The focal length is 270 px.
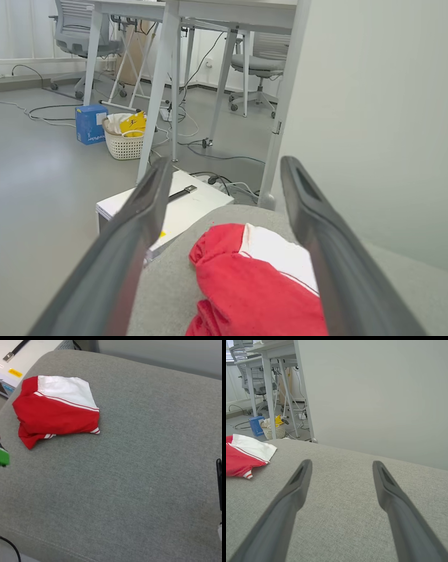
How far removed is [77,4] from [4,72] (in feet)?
3.25

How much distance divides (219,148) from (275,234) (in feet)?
4.49

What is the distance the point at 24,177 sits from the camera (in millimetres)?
1175

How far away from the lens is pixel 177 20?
2.949 ft

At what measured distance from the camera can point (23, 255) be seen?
31.86 inches

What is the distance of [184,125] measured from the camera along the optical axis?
2.03m

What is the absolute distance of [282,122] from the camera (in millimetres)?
686

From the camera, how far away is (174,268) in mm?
366

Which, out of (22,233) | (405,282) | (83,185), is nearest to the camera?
(405,282)

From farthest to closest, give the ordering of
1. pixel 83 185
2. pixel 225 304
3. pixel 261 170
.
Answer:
1. pixel 261 170
2. pixel 83 185
3. pixel 225 304

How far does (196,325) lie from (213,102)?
8.639 feet

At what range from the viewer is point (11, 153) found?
4.434 ft

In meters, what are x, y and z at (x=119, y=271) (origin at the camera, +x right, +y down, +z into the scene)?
(-0.025, 0.025, 0.065)

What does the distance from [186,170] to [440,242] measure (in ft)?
3.41

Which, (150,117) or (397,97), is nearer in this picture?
(397,97)

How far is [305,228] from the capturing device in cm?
8.3

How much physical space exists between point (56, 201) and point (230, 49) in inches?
43.39

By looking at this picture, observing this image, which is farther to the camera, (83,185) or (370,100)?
(83,185)

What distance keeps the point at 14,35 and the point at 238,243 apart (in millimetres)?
2966

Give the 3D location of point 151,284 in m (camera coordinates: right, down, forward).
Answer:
(-0.091, 0.145, 0.343)

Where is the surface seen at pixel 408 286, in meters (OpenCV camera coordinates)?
(0.241, 0.155, 0.366)

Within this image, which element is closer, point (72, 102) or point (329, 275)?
point (329, 275)

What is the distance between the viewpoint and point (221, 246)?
1.000 ft
